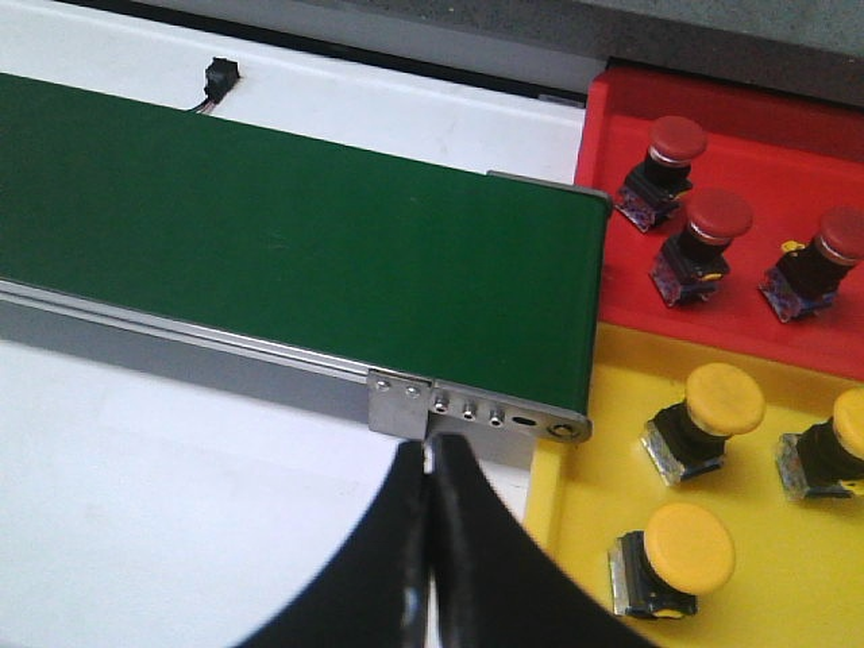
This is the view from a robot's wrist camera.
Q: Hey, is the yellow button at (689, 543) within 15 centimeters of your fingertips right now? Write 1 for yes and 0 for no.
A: 0
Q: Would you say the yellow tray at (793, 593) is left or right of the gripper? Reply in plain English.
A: The answer is right.
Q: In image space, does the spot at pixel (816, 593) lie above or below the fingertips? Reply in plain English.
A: The spot at pixel (816, 593) appears below the fingertips in the camera image.
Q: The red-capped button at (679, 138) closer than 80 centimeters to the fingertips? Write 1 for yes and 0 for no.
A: 1
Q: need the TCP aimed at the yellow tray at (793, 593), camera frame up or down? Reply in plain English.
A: Looks like down.
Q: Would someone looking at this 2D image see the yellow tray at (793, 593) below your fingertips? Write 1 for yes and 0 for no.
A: 1.
